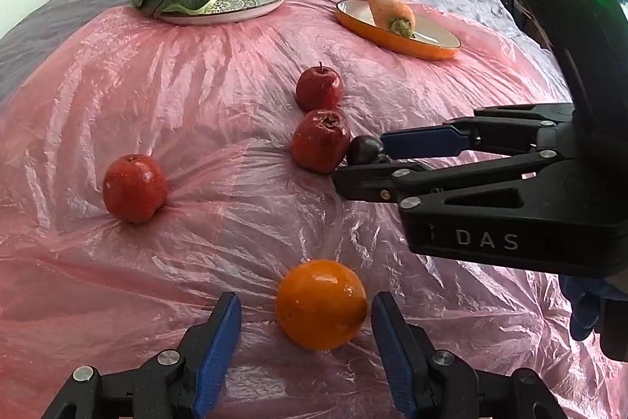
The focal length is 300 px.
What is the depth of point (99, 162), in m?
0.14
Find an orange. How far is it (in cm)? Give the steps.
Position in the image: (322, 302)
Opposite edges: (276, 305), (367, 305)
Apparent span = 367 - 276 = 91 px
Actual span ≈ 3.5 cm
Distance from the camera = focal length * actual span / apparent span = 300 * 3.5 / 91 = 11.5 cm
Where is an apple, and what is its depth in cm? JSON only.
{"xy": [133, 187], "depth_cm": 11.8}
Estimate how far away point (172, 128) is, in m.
0.16
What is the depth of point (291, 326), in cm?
11.1
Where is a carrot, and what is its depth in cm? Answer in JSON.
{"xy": [393, 16], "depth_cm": 27.6}
